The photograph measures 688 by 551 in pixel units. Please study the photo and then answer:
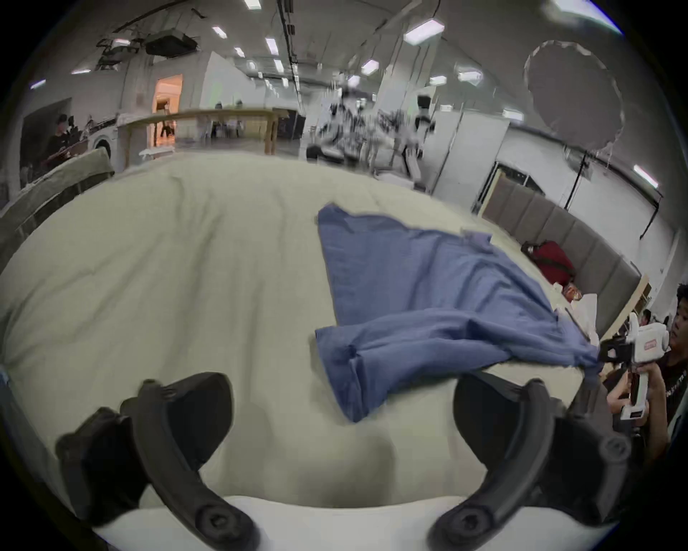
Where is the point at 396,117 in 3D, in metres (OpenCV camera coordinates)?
(0.586, -1.787, 1.789)

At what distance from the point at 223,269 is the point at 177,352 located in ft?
0.319

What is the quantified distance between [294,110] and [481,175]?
21.212ft

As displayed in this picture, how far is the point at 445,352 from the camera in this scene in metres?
0.138

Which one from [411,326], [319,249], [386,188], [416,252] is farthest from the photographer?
[386,188]

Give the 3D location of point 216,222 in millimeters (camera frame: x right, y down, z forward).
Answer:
(-179, -75, 244)

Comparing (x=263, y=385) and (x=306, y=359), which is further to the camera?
(x=306, y=359)

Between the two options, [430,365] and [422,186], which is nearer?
[430,365]

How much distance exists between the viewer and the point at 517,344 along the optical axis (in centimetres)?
16.8

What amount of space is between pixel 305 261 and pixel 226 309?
105mm

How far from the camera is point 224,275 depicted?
0.176m

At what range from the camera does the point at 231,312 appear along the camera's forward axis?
147 mm

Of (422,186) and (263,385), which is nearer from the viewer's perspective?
(263,385)

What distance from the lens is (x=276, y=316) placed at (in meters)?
0.159

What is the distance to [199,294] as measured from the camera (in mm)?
149

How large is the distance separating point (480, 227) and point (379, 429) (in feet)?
3.216

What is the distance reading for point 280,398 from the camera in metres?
0.110

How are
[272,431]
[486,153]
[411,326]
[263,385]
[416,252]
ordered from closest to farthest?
1. [272,431]
2. [263,385]
3. [411,326]
4. [416,252]
5. [486,153]

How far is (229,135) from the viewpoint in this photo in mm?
4574

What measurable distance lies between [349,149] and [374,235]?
4855 mm

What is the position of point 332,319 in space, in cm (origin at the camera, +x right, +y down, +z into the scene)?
(-1.0, 3.8, 17.4)

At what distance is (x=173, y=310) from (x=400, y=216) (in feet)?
1.577

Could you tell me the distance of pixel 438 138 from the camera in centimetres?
292.8
